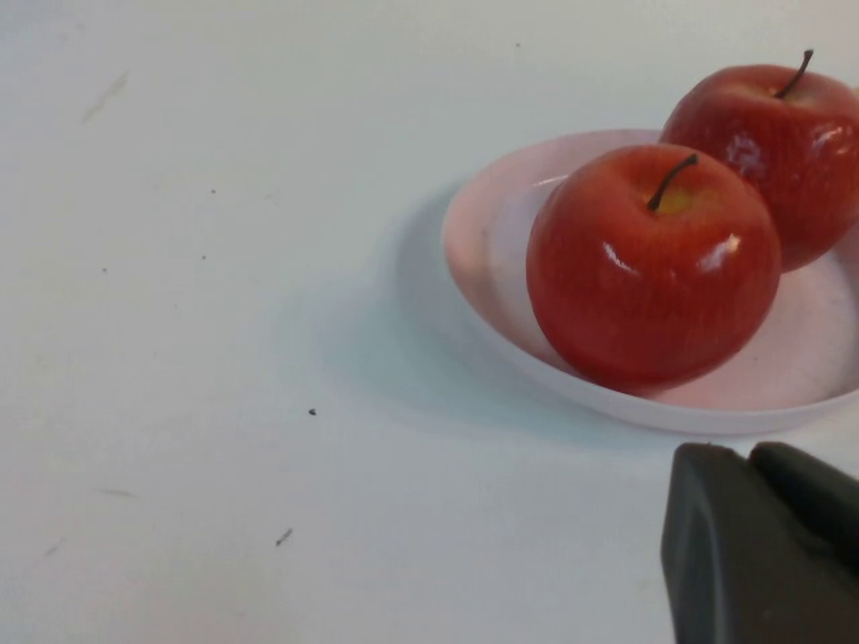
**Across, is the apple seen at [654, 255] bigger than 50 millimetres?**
Yes

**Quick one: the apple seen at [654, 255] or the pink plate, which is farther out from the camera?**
The pink plate

